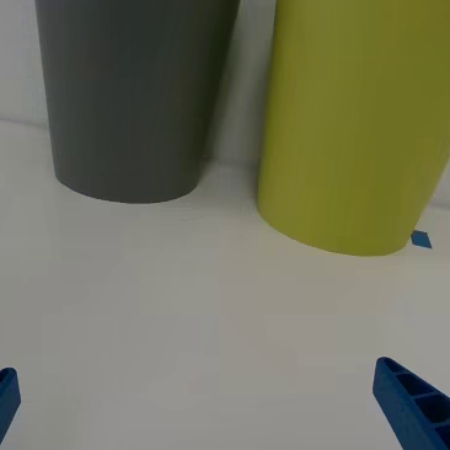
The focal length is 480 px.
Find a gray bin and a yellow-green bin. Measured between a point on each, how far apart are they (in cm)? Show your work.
Gray bin: pixel (134, 54), depth ≈ 39.6 cm
Yellow-green bin: pixel (368, 92), depth ≈ 36.0 cm
Gap across the image ≈ 18.4 cm
Depth gap = 39.6 − 36.0 = 3.6 cm
Total distance = √(gap across the image² + depth gap²) = √(18.4² + 3.6²) = 18.7 cm
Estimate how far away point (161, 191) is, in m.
0.477
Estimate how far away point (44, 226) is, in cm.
40.9
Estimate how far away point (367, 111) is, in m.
0.367
